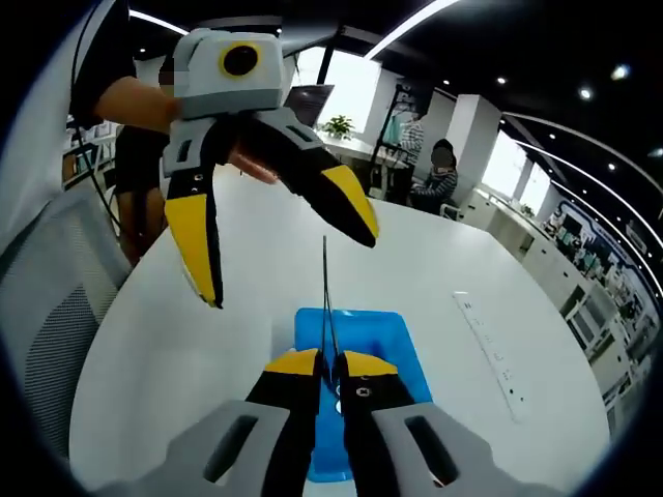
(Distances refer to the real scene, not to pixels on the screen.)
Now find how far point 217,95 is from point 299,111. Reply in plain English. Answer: The direct distance between point 299,111 and point 217,95 works out to 30.7 inches.
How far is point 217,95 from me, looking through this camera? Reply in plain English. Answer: The camera sees point 217,95 at a depth of 3.9 inches.
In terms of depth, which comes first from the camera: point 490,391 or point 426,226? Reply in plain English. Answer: For point 490,391 versus point 426,226, closer to the camera is point 490,391.
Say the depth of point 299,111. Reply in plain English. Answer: From the viewpoint of this photo, point 299,111 is 28.6 inches away.
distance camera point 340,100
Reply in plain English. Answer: From the viewpoint of this photo, point 340,100 is 133.7 inches away.
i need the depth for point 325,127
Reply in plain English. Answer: The image puts point 325,127 at a depth of 108.7 inches.
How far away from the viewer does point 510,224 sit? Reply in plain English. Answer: From where the picture was taken, point 510,224 is about 89.7 inches away.
